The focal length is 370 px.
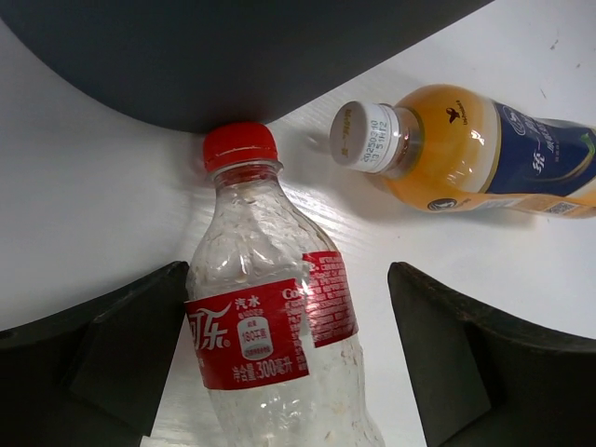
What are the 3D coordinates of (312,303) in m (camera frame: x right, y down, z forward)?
(0.003, 0.022, 0.106)

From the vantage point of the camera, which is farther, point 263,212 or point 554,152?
point 554,152

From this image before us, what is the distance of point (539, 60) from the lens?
0.308 metres

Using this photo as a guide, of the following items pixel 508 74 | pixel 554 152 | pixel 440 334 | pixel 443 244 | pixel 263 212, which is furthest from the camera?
pixel 508 74

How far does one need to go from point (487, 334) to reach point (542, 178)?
15.6 centimetres

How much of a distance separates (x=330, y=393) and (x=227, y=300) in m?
0.040

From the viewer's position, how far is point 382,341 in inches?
7.92

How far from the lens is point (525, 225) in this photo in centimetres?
28.0

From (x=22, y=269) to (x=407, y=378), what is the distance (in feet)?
0.631

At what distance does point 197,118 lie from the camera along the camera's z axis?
141 millimetres

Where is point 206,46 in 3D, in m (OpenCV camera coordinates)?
(-0.023, -0.045, 0.089)

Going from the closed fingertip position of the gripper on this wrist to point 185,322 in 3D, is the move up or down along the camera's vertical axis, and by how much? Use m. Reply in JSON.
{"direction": "down", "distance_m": 0.022}

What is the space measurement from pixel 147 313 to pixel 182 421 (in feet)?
0.204

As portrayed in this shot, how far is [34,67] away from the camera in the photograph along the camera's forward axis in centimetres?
12.9

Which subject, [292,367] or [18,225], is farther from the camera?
[18,225]

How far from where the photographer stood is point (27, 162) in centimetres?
12.7

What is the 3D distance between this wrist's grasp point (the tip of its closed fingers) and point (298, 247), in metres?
0.040

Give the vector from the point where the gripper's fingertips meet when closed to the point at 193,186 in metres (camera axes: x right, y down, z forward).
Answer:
(-0.040, -0.034, 0.005)

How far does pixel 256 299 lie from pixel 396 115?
0.102 m

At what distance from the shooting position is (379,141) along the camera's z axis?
150 millimetres

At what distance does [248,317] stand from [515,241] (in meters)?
0.245

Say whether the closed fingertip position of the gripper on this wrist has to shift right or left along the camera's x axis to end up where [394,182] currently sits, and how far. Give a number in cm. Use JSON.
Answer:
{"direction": "right", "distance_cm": 5.0}

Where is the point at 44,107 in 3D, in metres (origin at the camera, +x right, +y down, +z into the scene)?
(-0.093, -0.044, 0.130)

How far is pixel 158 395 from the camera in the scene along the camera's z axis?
0.394ft

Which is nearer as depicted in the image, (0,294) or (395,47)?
(395,47)

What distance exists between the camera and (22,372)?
6.3cm

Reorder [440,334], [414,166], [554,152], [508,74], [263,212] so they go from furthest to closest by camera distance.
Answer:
[508,74] > [554,152] > [414,166] > [263,212] > [440,334]
